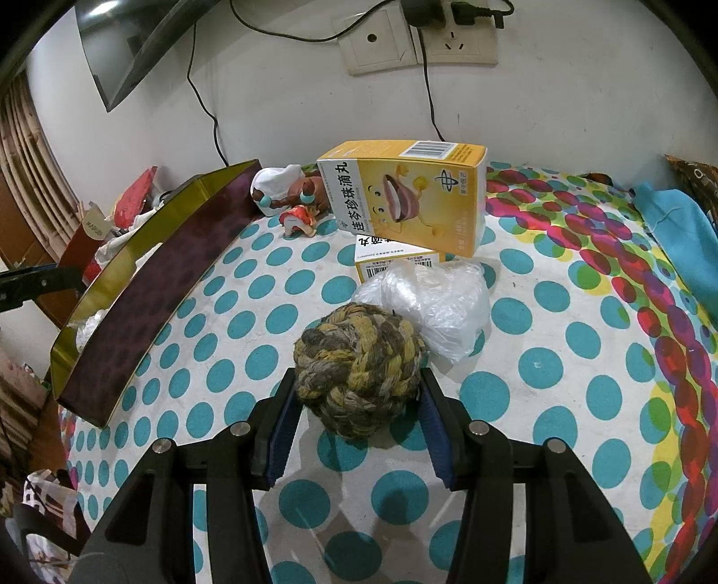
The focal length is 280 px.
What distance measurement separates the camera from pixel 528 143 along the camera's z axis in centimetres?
21.9

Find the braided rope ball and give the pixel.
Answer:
(359,368)

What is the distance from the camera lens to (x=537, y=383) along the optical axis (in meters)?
0.107

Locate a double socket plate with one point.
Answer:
(473, 49)

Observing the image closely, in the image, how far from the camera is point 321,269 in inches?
7.79

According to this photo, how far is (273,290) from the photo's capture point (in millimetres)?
198

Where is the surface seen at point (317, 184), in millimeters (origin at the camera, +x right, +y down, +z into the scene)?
(-36, -107, 225)

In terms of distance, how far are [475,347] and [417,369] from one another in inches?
1.91

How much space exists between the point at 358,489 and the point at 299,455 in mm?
33

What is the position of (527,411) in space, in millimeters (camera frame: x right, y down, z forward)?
(76, 48, 101)

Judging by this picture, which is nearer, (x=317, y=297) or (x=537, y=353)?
(x=537, y=353)

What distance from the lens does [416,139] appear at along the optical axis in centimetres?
28.1

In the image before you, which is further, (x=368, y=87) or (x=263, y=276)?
(x=368, y=87)

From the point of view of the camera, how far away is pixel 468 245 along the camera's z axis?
123 millimetres

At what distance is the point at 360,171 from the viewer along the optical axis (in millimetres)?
125

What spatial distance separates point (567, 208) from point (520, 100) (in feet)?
0.414

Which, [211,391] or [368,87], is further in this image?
[368,87]

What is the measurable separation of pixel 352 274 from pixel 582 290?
15.4cm

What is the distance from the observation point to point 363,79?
0.791 feet
